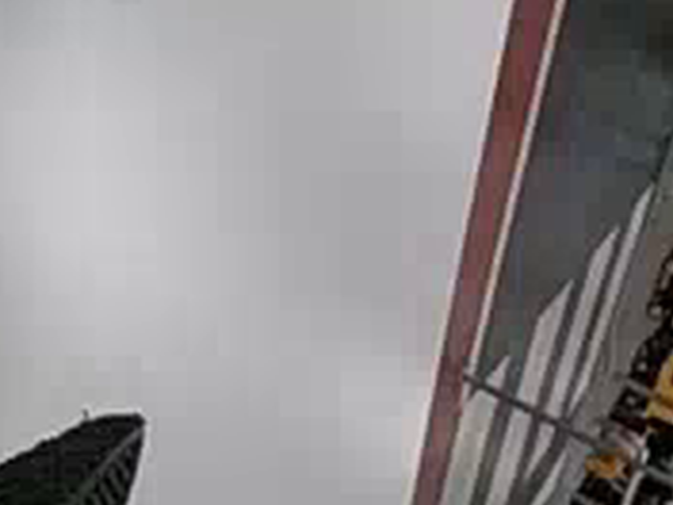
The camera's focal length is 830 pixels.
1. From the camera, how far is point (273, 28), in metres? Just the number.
0.370
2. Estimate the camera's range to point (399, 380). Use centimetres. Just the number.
67.5
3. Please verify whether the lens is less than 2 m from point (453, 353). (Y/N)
N
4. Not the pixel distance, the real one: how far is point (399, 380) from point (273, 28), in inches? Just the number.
14.7
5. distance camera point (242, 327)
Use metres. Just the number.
0.455
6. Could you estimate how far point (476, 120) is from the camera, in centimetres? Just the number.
59.5
